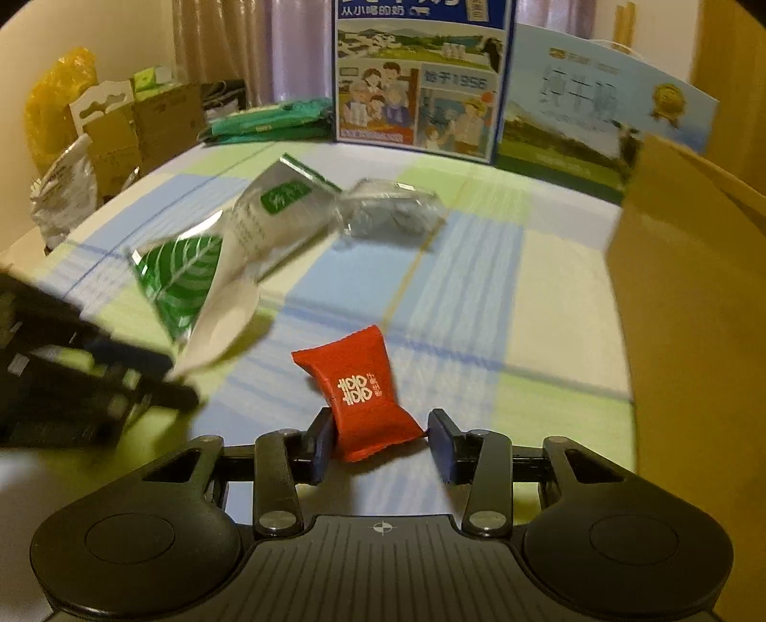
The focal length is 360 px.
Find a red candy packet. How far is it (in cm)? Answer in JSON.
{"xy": [357, 393], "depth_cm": 14.3}
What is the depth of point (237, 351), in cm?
20.1
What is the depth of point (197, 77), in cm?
124.4
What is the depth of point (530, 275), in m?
0.256
